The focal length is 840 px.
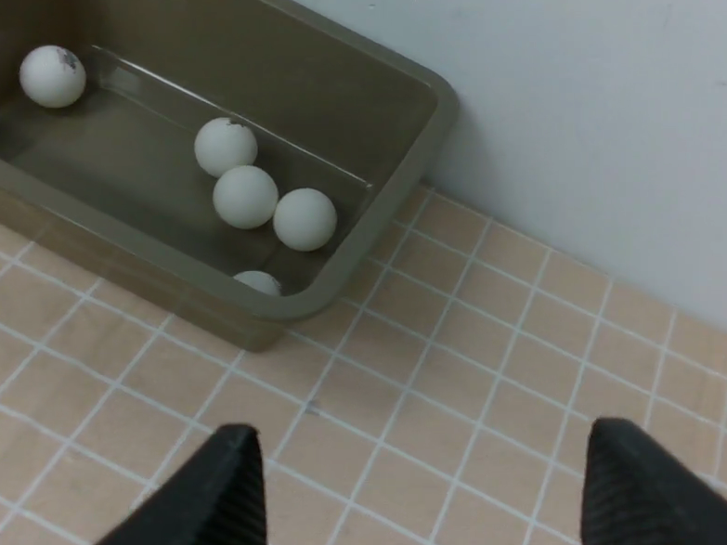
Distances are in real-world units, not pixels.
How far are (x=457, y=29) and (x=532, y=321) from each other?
7.70 inches

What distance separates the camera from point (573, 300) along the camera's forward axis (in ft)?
1.883

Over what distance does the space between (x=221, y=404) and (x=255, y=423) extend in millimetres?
22

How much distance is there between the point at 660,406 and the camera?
0.533 meters

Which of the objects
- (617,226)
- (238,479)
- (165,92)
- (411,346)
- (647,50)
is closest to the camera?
(238,479)

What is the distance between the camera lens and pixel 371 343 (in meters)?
0.520

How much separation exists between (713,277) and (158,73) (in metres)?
0.421

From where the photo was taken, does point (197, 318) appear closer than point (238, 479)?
No

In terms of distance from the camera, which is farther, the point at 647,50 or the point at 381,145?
the point at 381,145

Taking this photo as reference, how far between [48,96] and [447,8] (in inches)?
10.69

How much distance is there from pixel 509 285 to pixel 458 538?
185mm

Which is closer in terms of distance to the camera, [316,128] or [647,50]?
[647,50]

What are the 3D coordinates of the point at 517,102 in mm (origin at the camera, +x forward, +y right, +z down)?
(543, 100, -111)

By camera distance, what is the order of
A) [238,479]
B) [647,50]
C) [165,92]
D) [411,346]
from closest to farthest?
[238,479] → [647,50] → [411,346] → [165,92]

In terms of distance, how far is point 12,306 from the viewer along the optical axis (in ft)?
1.601

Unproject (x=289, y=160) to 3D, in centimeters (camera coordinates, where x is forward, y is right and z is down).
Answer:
(60.4, -5.3, -8.0)

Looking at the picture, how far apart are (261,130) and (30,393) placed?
25.3 cm

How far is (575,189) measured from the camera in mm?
568

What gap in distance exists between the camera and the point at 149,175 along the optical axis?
56.9 cm

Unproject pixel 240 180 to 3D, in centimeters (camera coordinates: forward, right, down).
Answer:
(53.7, -7.8, -5.8)

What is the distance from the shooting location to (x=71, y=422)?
1.482ft

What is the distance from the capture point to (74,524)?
0.419 meters

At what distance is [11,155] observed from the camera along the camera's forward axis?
21.96 inches
